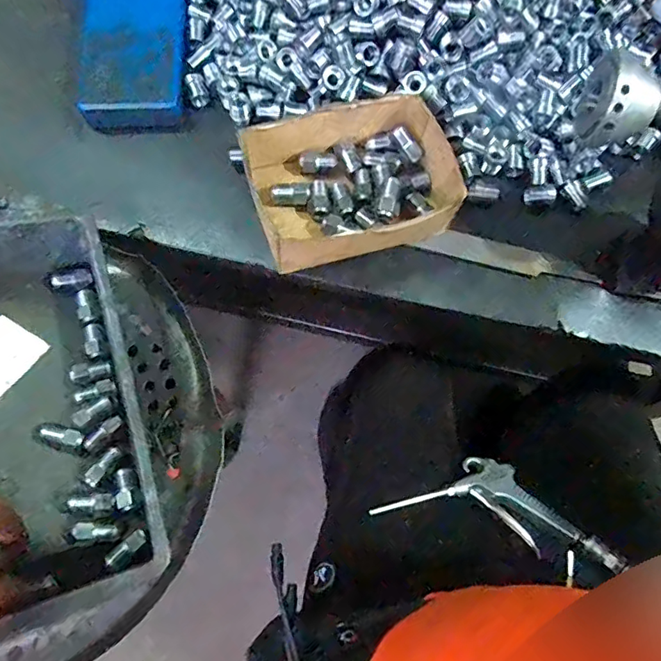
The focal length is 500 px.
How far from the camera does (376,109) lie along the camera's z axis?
44.2cm

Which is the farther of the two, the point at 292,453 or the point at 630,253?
the point at 292,453

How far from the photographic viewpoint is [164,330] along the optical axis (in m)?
0.469

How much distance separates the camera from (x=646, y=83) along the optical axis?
0.944 ft

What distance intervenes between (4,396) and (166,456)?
0.143 m

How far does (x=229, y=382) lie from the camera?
97.2 cm

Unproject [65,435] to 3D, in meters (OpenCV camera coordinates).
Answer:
(-0.212, 0.084, 0.403)

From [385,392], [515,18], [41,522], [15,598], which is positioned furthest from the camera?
[385,392]

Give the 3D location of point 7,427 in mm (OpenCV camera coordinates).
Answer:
(-267, 80, 417)

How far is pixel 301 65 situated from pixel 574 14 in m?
0.250

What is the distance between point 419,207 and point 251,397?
639 mm

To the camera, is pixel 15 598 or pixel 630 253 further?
pixel 630 253

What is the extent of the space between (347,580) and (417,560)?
2.93 inches

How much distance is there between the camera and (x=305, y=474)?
3.173 feet

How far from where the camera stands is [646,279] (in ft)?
1.444

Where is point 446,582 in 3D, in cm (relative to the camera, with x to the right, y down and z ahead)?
(11.5, 25.0, 50.1)

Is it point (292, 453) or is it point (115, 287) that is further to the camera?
point (292, 453)

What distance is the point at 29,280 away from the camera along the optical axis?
0.450m

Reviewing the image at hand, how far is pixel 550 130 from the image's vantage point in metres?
0.454

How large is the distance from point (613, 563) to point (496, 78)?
1.508ft

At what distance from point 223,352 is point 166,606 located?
45.8 cm

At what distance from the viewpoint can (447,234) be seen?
444 millimetres

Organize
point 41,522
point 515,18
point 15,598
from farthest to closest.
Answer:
point 515,18
point 41,522
point 15,598
